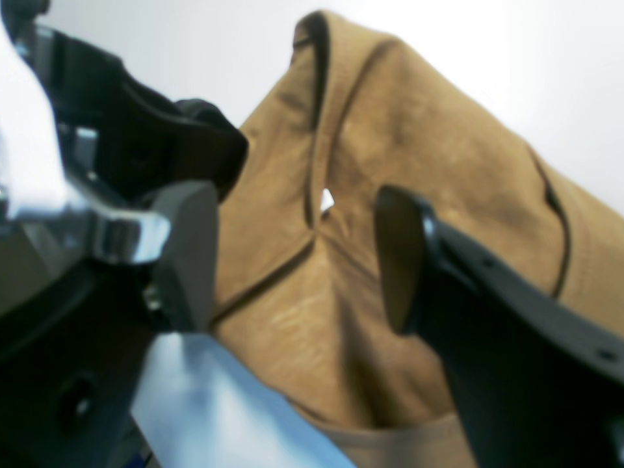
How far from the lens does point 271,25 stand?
224 mm

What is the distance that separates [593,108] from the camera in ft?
0.638

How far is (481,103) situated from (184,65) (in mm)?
185

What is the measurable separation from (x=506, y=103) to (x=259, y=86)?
0.471ft

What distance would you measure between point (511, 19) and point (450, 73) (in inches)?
1.66

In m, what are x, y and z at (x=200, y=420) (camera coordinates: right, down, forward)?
(-0.072, 0.120, 0.225)

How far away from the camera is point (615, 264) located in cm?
14.2

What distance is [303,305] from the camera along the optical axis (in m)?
0.191

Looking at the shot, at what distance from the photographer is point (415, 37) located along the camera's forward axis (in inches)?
8.21

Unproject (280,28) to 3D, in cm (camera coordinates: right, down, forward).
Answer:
(-2.0, -12.9, 22.3)

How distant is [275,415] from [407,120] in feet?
0.609

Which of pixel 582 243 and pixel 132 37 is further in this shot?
pixel 132 37

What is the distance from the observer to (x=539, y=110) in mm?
198

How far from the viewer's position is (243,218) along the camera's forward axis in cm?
20.0

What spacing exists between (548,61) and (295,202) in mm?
157

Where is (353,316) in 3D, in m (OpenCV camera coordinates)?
(0.022, 0.043, 0.188)

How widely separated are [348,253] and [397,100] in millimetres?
82

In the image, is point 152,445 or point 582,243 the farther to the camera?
point 152,445

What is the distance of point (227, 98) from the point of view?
8.93 inches

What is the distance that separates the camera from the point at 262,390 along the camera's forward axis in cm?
22.0

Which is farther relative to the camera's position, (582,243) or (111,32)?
(111,32)
